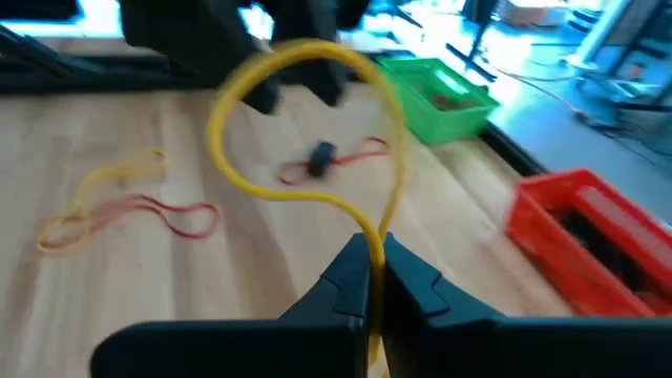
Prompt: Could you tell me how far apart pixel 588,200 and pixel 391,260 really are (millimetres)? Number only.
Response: 376

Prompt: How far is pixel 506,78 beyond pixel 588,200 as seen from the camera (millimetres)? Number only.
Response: 2573

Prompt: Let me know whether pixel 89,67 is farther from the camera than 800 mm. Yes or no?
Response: no

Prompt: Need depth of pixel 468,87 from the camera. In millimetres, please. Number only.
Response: 486

